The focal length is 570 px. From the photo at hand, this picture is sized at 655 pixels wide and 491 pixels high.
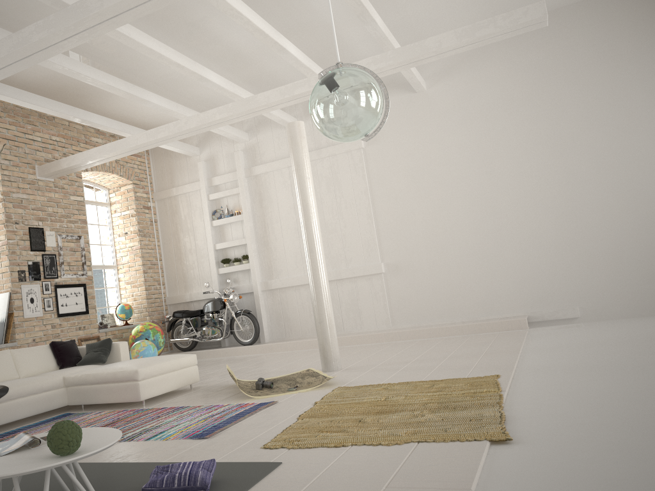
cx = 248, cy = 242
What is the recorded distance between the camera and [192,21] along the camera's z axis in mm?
7658

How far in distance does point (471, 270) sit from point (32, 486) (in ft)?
25.1

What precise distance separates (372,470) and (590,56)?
324 inches

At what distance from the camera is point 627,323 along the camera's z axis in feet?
25.1

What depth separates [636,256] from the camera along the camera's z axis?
822cm

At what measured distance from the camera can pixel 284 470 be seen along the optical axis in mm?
3124

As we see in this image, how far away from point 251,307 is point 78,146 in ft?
14.5

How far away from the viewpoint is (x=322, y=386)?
19.1ft

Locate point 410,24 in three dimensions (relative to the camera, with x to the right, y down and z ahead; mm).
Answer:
(2448, -3307, 8649)

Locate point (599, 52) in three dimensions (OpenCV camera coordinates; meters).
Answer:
(5.23, -2.83, 8.51)

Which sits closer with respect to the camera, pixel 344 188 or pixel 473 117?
pixel 473 117

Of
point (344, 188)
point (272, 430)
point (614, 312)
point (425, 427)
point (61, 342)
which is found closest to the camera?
point (425, 427)

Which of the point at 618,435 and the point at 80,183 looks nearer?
the point at 618,435

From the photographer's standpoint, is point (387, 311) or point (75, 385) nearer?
point (75, 385)

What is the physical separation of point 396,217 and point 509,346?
3.50 meters

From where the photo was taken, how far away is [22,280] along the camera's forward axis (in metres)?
8.82

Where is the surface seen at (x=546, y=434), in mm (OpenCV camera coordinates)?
(1671, 1077, 3201)

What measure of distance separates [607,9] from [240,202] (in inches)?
265

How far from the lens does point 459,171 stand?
939 centimetres

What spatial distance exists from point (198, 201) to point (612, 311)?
293 inches

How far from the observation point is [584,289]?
8506 millimetres

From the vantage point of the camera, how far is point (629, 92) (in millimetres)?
8320

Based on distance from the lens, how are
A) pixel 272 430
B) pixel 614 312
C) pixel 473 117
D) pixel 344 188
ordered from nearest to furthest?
1. pixel 272 430
2. pixel 614 312
3. pixel 473 117
4. pixel 344 188
